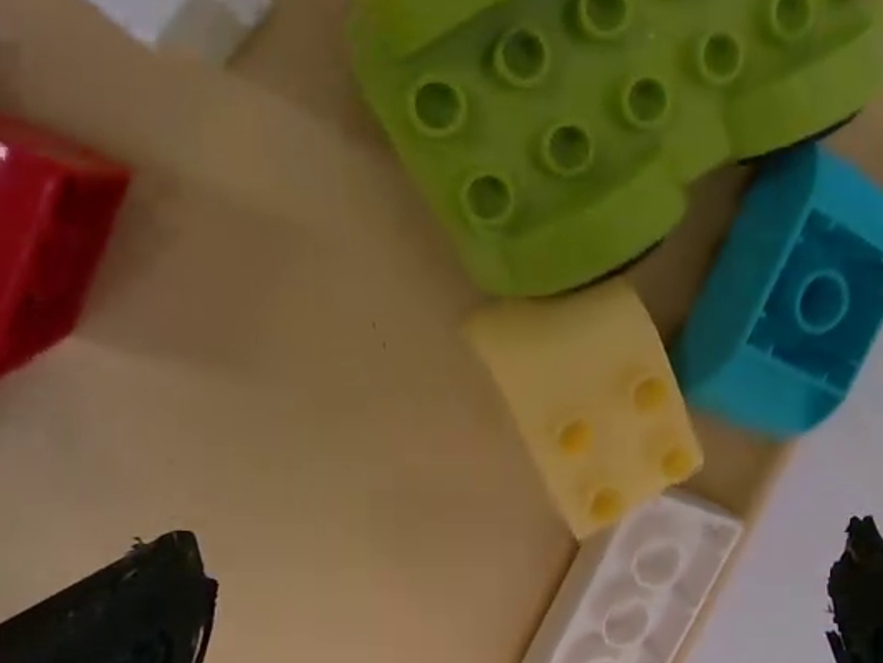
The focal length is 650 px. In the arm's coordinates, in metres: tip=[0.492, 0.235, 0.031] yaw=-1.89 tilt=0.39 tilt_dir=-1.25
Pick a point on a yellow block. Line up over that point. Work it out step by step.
Yellow block: pixel (586, 397)
Spot straight below the gripper: (447, 451)
Gap right in the picture ≈ 0.023 m
Gap up in the picture ≈ 0.017 m
Picture right, in the arm's axes = (cos(yaw), sin(yaw)) = (cos(-1.89), sin(-1.89)) = (-0.314, -0.949)
Picture up, in the arm's axes = (-sin(yaw), cos(yaw)) = (0.949, -0.314)
Move = gap right · picture right + gap up · picture up = 0.023 · (-0.314, -0.949) + 0.017 · (0.949, -0.314) = (0.009, -0.027) m
Target = tip + move = (0.492, 0.235) + (0.009, -0.027) = (0.501, 0.208) m
Distance to move = √(0.009² + (-0.027)²) = 0.028 m
Lined up to begin with (within 0.02 m)? 0.028 ≥ 0.02, so no
